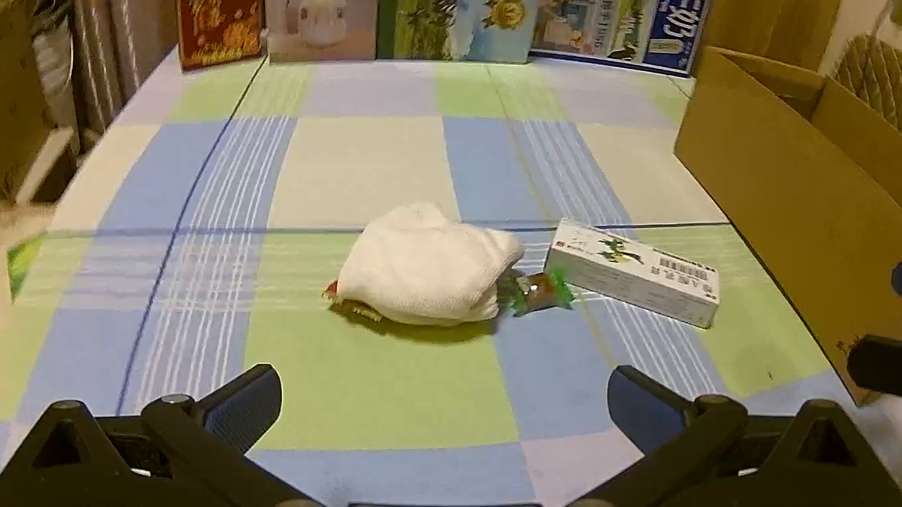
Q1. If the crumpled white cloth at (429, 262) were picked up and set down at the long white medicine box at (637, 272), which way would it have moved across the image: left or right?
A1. right

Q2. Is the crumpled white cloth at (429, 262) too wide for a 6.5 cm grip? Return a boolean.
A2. true

